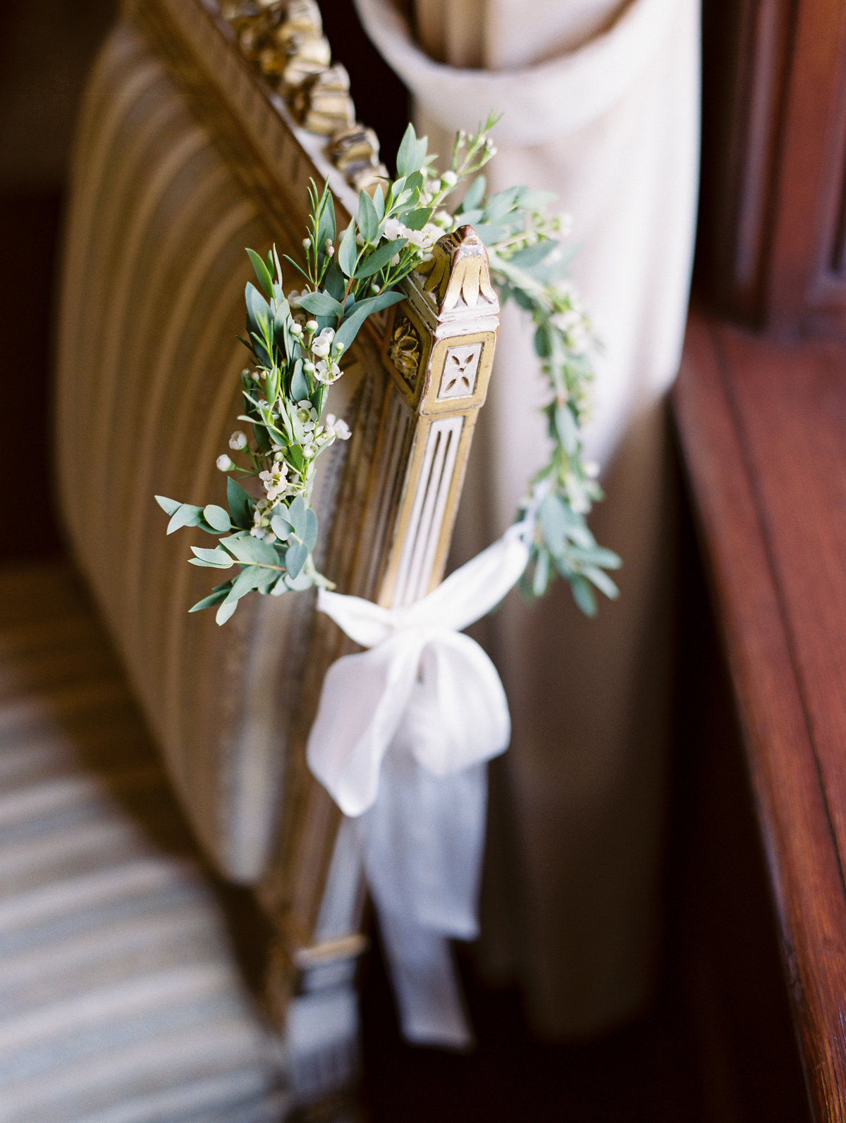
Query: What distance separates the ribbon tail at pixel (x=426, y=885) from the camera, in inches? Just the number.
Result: 48.7
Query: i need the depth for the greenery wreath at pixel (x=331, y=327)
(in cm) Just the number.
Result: 92.6
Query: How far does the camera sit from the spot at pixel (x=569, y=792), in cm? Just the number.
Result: 150.1
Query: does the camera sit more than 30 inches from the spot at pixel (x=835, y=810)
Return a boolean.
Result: True
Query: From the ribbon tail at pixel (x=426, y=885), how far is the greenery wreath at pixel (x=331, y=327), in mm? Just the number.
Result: 491
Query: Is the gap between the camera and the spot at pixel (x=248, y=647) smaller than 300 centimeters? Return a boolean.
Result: True
